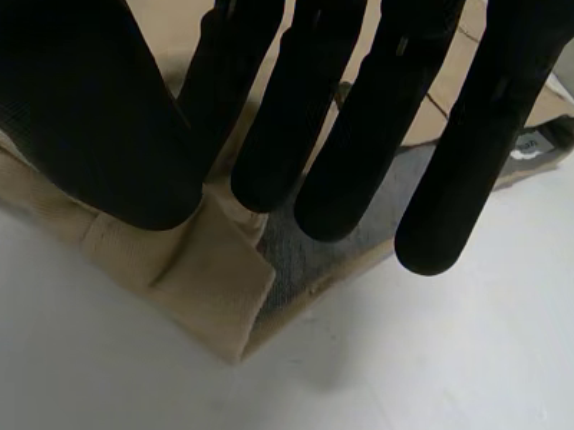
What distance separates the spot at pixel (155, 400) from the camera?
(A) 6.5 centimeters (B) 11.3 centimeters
(B)
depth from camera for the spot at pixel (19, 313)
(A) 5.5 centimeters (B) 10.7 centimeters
(B)
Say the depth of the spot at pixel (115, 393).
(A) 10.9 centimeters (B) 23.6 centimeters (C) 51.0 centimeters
(A)
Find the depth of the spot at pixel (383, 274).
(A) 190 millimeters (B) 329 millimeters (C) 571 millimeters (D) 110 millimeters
(A)
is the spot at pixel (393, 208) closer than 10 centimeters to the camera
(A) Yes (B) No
(B)
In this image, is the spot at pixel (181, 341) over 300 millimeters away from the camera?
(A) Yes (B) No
(B)
